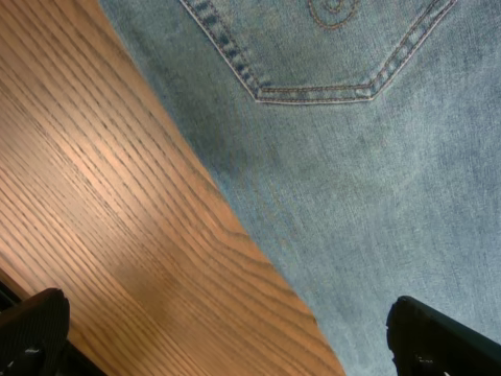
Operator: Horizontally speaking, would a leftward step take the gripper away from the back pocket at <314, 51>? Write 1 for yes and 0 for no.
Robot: 1
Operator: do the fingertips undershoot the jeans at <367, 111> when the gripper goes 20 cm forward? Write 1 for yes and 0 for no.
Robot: 0
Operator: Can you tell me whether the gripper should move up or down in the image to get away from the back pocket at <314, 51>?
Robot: down
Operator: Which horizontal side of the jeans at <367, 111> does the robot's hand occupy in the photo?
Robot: left
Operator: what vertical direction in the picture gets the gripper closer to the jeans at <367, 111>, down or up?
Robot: up
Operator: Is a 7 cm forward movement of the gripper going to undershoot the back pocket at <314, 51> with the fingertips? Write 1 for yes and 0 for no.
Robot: 1
